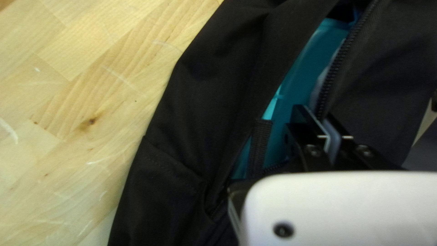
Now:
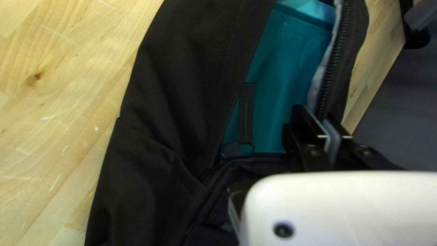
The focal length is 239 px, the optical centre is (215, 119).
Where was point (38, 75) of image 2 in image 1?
[93, 120]
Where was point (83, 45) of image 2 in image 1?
[144, 91]
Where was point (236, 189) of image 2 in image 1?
on the gripper
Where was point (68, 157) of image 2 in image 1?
[104, 202]
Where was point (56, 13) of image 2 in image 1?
[125, 58]
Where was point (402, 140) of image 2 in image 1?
hidden
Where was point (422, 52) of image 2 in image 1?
out of view
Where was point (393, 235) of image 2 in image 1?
on the gripper
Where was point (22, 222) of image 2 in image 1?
out of view
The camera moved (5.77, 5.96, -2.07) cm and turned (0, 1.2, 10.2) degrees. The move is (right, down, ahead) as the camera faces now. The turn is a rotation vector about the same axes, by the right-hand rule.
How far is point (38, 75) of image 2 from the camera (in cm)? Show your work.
Same point in image 1: (93, 120)
Lens distortion: small
With the camera's turn undone = (93, 120) rotated by (0, -1.2, -10.2) degrees = (89, 142)
Disparity in y = 142 − 75 = 67 px
Pixels from centre = 142 − 119 = 23 px
Depth = (focal length × move down − pixels from centre × move ahead) / disparity = (239 × 5.96 − 23 × (-2.07)) / 67 = (1424.44 − (-47.61)) / 67 = 1472.05 / 67 = 22.0 cm
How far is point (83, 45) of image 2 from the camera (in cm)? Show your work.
Same point in image 1: (144, 91)
Lens distortion: small
With the camera's turn undone = (144, 91) rotated by (0, -1.2, -10.2) degrees = (135, 104)
Disparity in y = 104 − 45 = 59 px
Pixels from centre = 104 − 119 = -15 px
Depth = (focal length × move down − pixels from centre × move ahead) / disparity = (239 × 5.96 − (-15) × (-2.07)) / 59 = (1424.44 − 31.05) / 59 = 1393.39 / 59 = 23.6 cm
